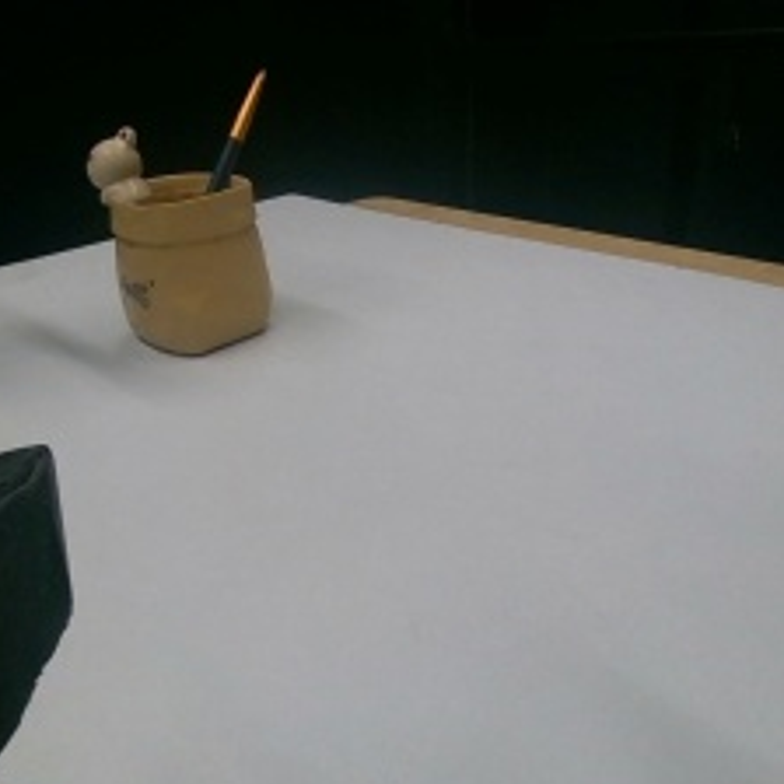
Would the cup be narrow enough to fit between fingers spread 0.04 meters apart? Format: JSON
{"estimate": false}
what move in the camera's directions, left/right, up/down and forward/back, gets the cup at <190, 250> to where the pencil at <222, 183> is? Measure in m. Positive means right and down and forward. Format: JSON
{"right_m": 0.010, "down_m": -0.040, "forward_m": 0.027}
